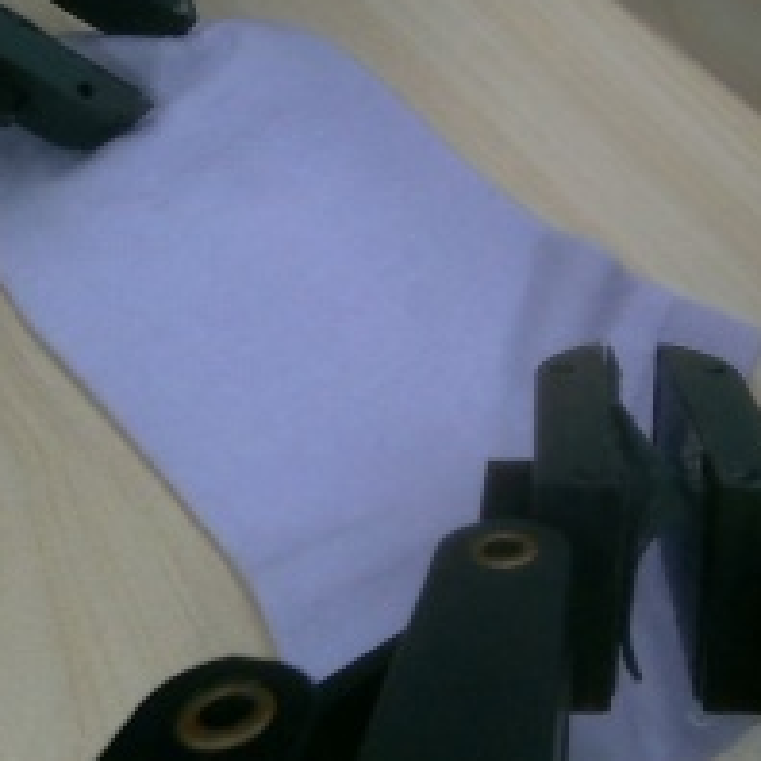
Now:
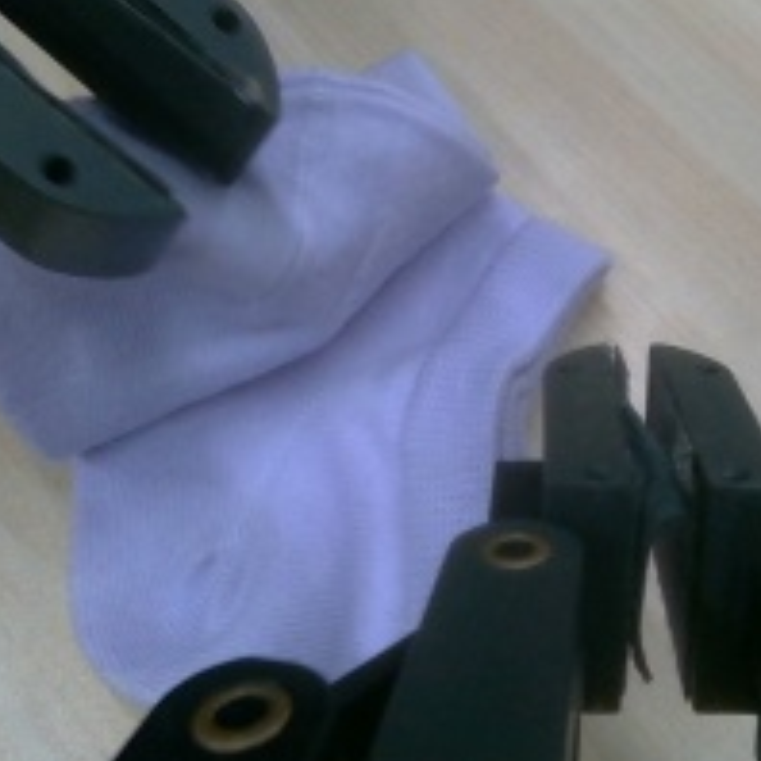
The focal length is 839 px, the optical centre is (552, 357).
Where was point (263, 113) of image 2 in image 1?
moved
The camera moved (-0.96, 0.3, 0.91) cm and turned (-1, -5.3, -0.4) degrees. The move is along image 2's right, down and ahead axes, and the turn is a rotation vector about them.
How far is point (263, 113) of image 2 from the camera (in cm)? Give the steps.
Match in image 1: it moved, so can't triangulate
Depth by eye ≈ 8.8 cm
